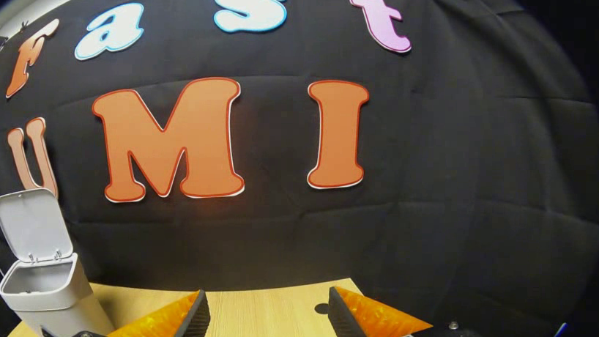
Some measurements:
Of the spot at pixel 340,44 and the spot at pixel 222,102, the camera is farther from the spot at pixel 340,44.
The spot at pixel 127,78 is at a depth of 40.6 centimetres.
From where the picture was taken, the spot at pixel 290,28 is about 52.3 centimetres away.
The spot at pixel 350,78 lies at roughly 59.0 centimetres from the camera.
